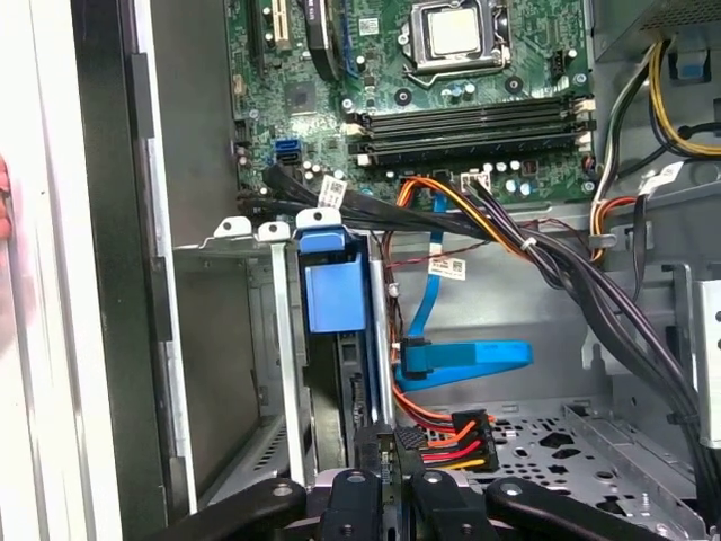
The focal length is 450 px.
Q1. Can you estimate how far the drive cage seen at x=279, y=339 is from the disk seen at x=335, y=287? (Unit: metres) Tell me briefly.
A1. About 0.031 metres.

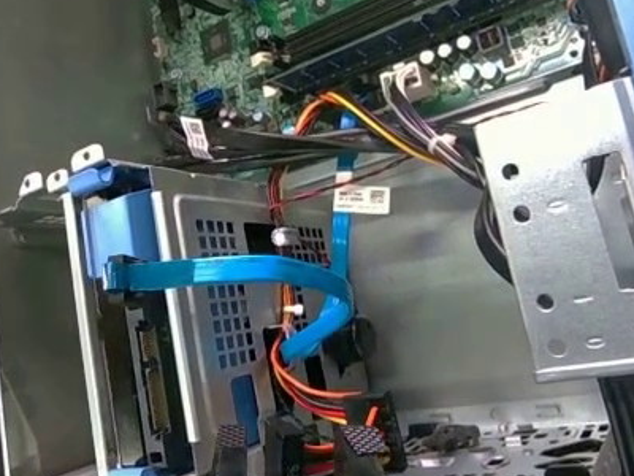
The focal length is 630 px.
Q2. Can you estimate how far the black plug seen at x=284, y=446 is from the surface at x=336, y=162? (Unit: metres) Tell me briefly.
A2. About 0.182 metres.

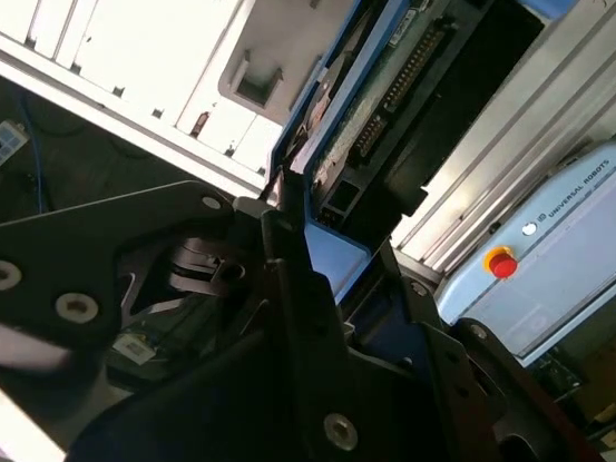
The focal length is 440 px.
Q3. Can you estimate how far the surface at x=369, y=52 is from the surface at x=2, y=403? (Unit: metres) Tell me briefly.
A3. About 0.131 metres.

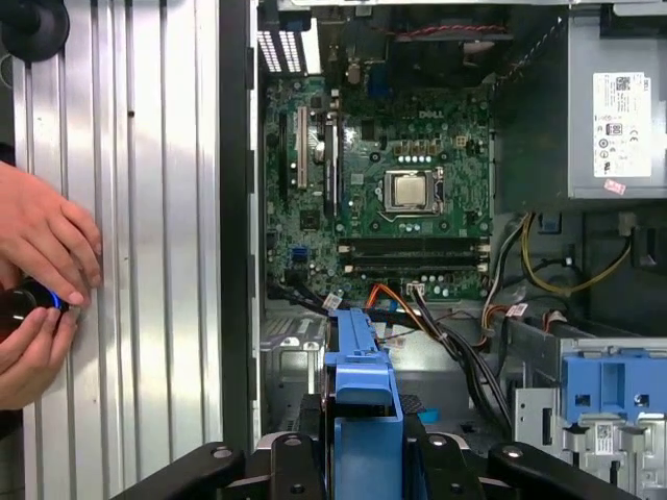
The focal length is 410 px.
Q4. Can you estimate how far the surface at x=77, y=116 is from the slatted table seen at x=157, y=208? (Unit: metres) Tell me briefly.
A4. About 0.144 metres.

